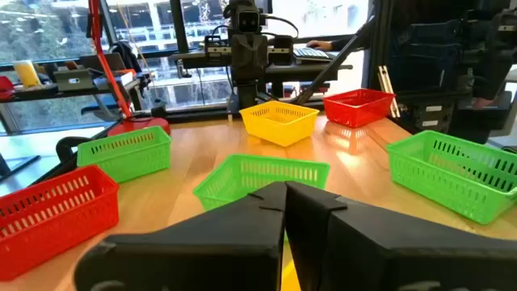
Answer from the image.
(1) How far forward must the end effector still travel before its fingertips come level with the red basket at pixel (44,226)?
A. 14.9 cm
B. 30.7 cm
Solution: A.
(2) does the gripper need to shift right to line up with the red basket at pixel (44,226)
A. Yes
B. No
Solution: B.
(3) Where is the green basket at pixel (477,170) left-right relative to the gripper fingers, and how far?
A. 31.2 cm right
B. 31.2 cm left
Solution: A.
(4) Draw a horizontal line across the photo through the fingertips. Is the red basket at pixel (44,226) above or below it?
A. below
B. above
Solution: A.
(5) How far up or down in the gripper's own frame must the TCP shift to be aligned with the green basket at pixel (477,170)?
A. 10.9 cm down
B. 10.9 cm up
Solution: A.
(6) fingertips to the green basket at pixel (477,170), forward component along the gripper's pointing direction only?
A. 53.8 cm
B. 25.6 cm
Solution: B.
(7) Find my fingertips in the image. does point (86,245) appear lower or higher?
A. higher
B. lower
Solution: B.
